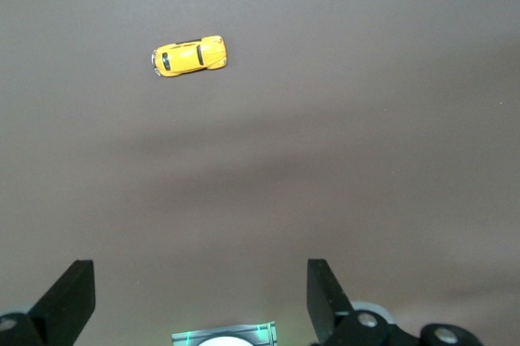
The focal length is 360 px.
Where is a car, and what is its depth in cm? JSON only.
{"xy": [172, 59], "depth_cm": 51.9}
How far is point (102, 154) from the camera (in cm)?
58.2
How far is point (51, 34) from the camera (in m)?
0.537
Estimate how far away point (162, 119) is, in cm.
57.1
